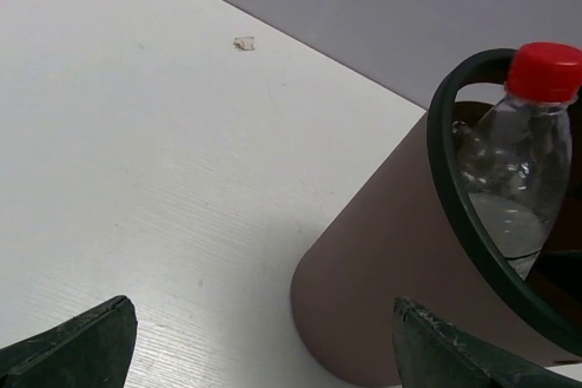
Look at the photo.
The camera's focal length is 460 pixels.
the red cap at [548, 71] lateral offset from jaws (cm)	right 13
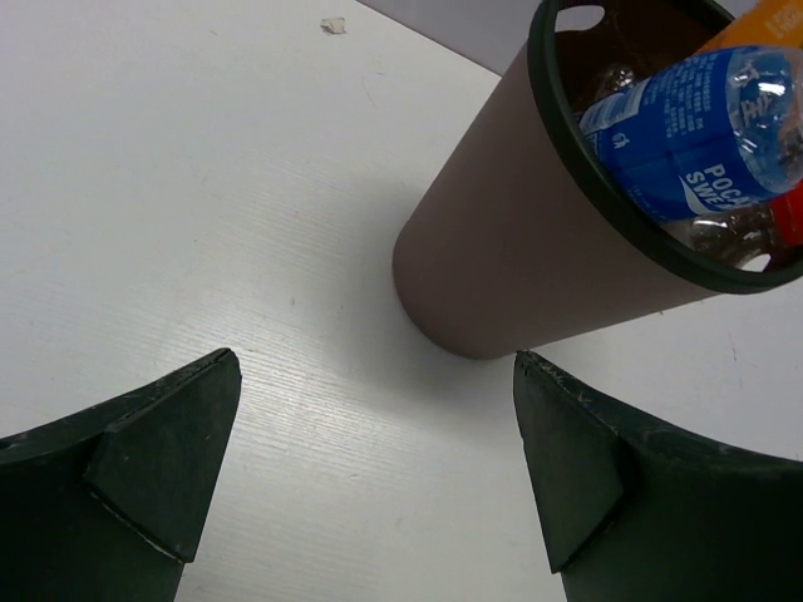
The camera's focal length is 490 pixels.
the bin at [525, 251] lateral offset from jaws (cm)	right 8
